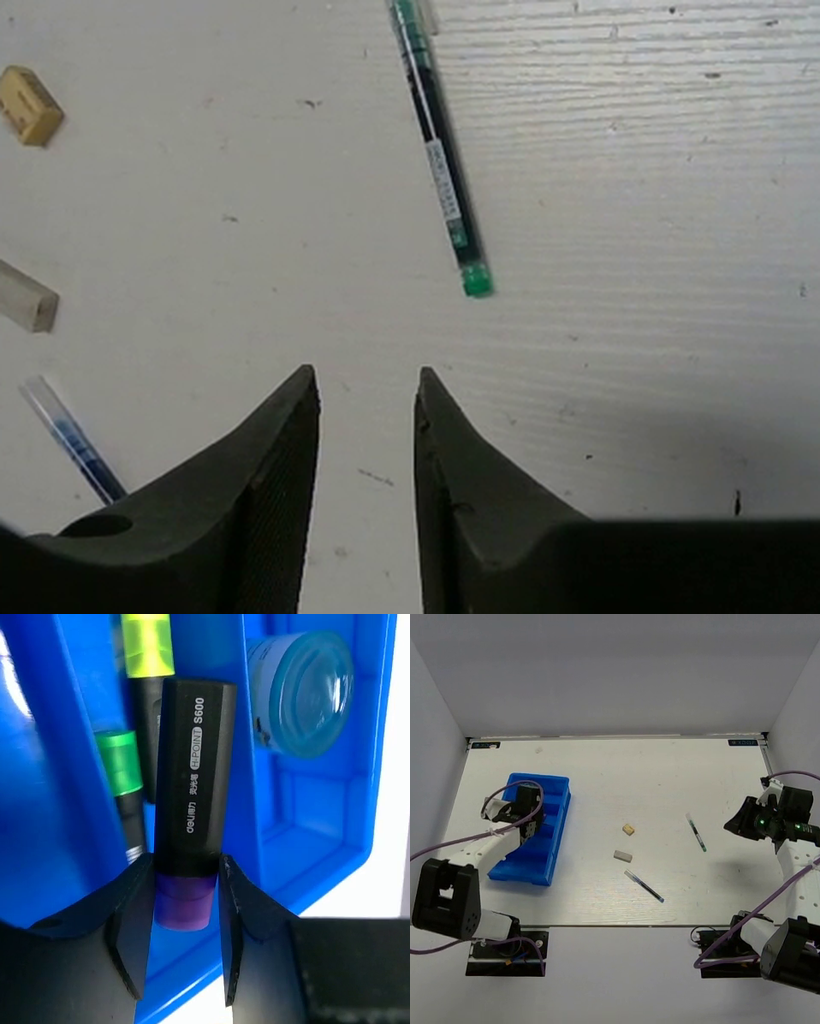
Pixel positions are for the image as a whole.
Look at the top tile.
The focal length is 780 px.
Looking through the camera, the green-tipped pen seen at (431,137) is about 11 inches away.
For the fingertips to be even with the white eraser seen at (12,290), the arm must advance 6 inches.
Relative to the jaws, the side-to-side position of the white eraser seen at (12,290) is 7 inches left.
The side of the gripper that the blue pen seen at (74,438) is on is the left.
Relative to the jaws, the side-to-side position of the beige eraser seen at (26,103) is 7 inches left.
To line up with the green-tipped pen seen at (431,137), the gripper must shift right.
